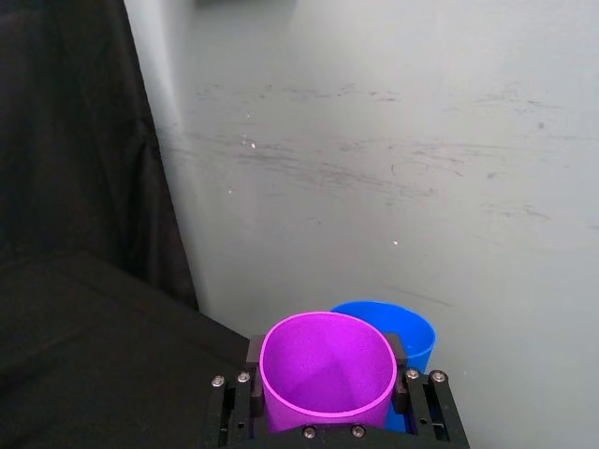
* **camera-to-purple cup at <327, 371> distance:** 16.8 cm
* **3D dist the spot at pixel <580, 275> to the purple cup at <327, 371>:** 48.0 cm
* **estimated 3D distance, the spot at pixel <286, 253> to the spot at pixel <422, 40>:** 48.0 cm
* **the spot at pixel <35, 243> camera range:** 70.6 cm
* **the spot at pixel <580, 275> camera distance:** 48.4 cm
